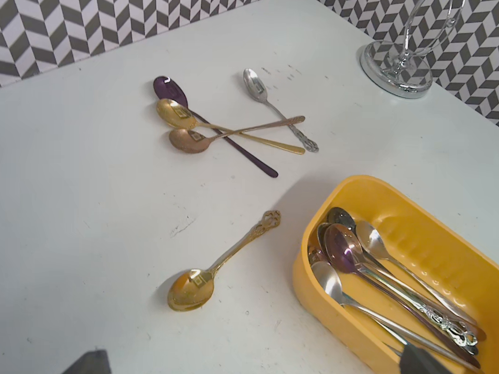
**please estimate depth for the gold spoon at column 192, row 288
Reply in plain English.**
I'd estimate 304 millimetres.

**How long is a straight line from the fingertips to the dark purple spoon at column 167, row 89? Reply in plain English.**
About 398 millimetres from the dark purple spoon at column 167, row 89.

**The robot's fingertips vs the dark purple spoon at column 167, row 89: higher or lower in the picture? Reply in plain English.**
The robot's fingertips are lower in the picture.

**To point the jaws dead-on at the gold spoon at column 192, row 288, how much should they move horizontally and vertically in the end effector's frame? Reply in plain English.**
To line the gripper up with the gold spoon at column 192, row 288 in its own frame, it should move 39 millimetres left and 142 millimetres down.

